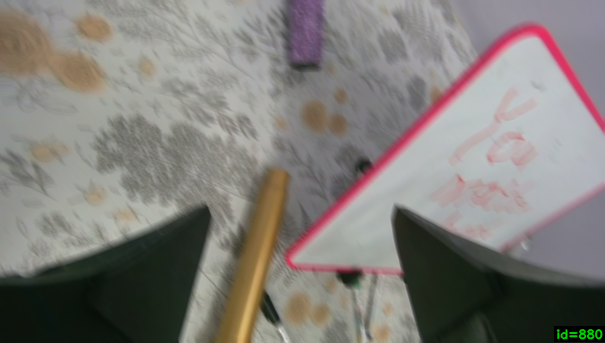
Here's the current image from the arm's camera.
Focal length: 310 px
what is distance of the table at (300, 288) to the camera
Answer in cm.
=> Approx. 38.2 centimetres
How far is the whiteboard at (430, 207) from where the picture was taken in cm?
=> Approx. 33.7 centimetres
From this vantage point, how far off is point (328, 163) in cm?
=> Approx. 40.5 centimetres
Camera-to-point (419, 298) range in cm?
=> Approx. 11.2 centimetres
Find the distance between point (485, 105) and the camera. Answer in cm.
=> Approx. 23.8 centimetres
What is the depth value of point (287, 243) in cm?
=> Approx. 36.9 centimetres
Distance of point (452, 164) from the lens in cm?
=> Approx. 28.5 centimetres
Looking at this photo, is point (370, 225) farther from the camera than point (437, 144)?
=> Yes
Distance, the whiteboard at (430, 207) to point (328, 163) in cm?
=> Approx. 13.6 centimetres
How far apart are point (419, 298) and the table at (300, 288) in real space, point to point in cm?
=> Approx. 29.1 centimetres
